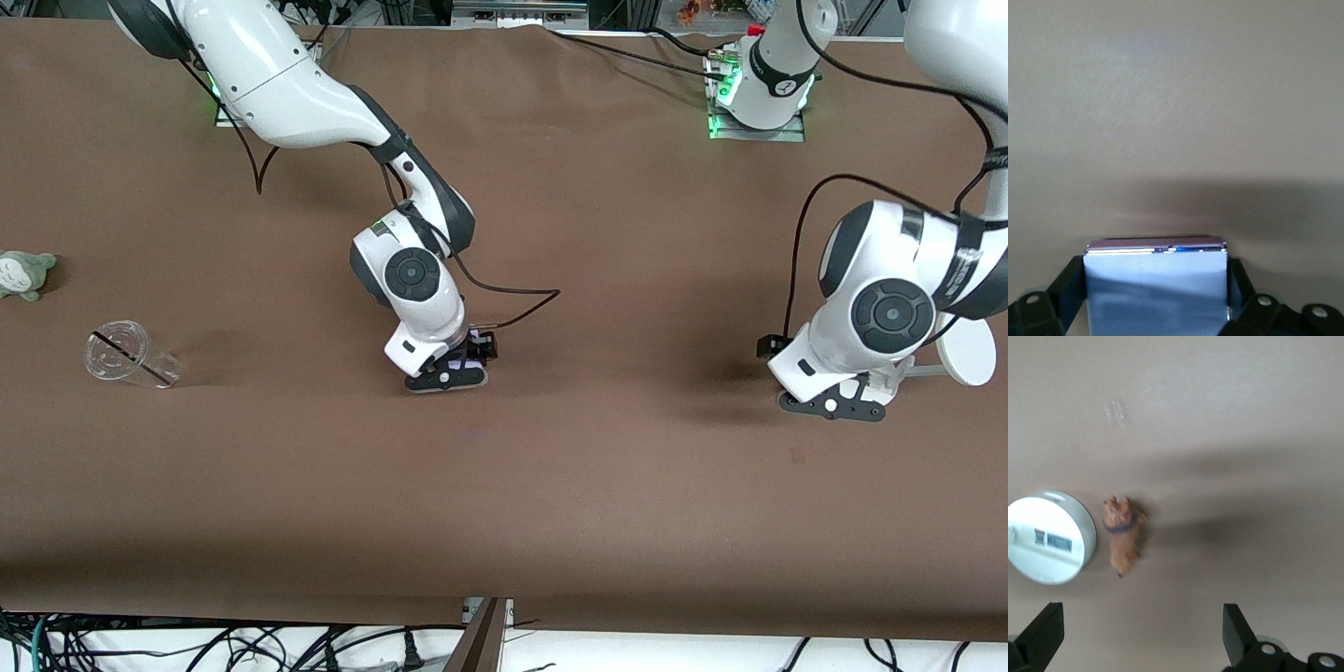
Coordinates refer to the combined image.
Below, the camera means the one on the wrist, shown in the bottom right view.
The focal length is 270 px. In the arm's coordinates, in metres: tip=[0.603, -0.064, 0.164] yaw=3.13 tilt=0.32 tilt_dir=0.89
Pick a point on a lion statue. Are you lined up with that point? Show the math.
Lion statue: pixel (1123, 533)
Spot straight below the gripper: (1181, 512)
Offset right in the picture ≈ -0.053 m
Offset up in the picture ≈ -0.006 m
Picture right, in the arm's axes = (cos(yaw), sin(yaw)) = (cos(3.13), sin(3.13)) = (-1.000, 0.012)
Picture up, in the arm's axes = (-sin(yaw), cos(yaw)) = (-0.012, -1.000)
Move = offset right × picture right + offset up × picture up = -0.053 × (-1.000, 0.012) + (-0.006) × (-0.012, -1.000) = (0.053, 0.005) m
Goal = tip + move = (0.603, -0.064) + (0.053, 0.005) = (0.656, -0.059) m
Length of the move = √(0.053² + 0.005²) = 0.053 m
Lined up (within 0.02 m)? 0.053 ≥ 0.02, so no
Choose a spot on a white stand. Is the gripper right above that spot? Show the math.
White stand: pixel (1050, 539)
Spot straight below the gripper: (1181, 512)
Offset right in the picture ≈ -0.164 m
Offset up in the picture ≈ -0.037 m
Picture right, in the arm's axes = (cos(yaw), sin(yaw)) = (cos(3.13), sin(3.13)) = (-1.000, 0.012)
Picture up, in the arm's axes = (-sin(yaw), cos(yaw)) = (-0.012, -1.000)
Move = offset right × picture right + offset up × picture up = -0.164 × (-1.000, 0.012) + (-0.037) × (-0.012, -1.000) = (0.164, 0.035) m
Goal = tip + move = (0.603, -0.064) + (0.164, 0.035) = (0.767, -0.029) m
Length of the move = √(0.164² + 0.035²) = 0.168 m
Lined up (within 0.02 m)? 0.168 ≥ 0.02, so no
